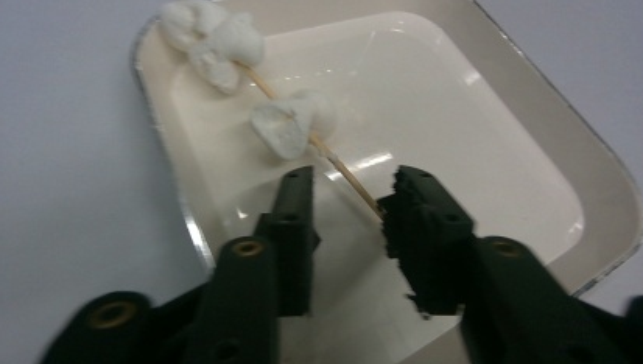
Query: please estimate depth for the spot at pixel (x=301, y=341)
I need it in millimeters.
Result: ~101 mm
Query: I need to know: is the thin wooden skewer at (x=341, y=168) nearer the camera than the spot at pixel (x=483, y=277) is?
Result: no
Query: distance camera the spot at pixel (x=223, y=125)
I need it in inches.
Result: ~5.1 in
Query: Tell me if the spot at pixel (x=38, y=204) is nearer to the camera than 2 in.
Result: no
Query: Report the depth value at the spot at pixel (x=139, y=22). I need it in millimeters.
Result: ~149 mm
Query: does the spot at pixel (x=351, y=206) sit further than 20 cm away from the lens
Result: no
